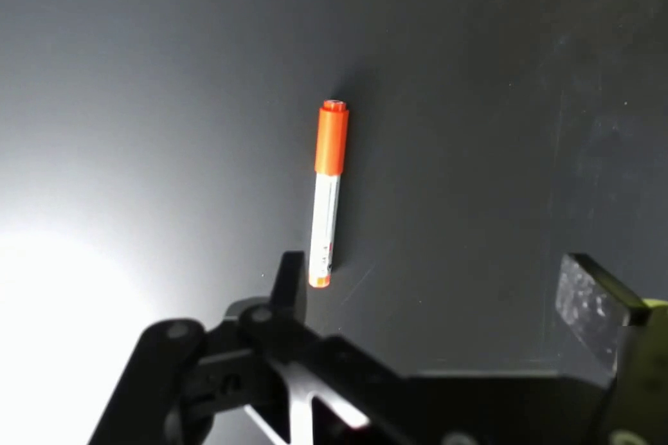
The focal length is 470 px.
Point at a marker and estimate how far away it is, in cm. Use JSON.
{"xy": [332, 137], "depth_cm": 31.4}
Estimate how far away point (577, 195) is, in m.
0.365
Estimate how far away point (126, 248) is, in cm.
35.3
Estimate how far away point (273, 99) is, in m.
0.318
